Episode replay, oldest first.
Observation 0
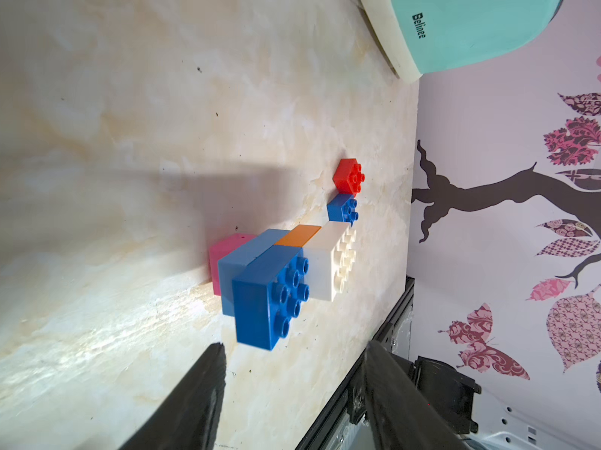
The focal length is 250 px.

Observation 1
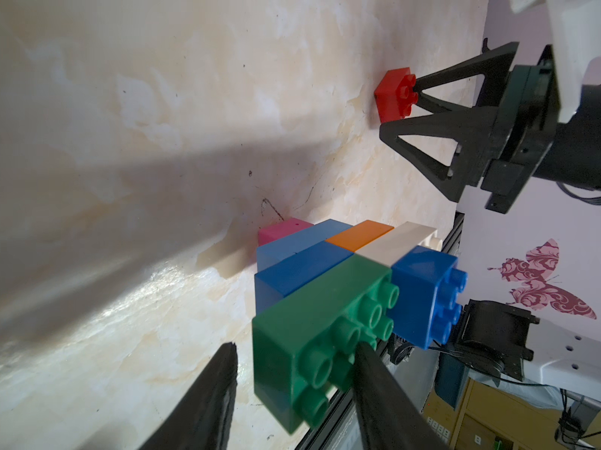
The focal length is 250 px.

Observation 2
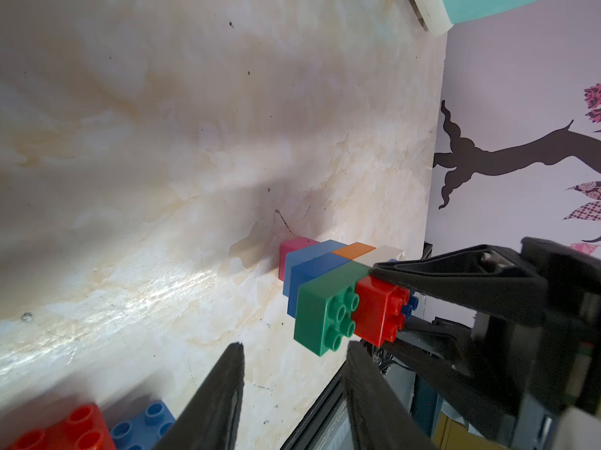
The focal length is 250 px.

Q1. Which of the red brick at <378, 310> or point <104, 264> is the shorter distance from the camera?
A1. point <104, 264>

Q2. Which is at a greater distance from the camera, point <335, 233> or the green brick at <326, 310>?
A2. point <335, 233>

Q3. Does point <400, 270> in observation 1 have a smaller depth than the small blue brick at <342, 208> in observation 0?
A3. yes

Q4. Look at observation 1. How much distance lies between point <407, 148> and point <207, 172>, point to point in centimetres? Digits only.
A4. 16.6

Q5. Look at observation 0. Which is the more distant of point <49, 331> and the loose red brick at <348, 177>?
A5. loose red brick at <348, 177>

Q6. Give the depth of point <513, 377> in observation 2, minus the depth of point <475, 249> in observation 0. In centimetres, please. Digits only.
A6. -49.1

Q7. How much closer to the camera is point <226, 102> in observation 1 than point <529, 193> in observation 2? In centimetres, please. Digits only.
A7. 45.4

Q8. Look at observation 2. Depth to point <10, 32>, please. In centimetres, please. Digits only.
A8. 7.9

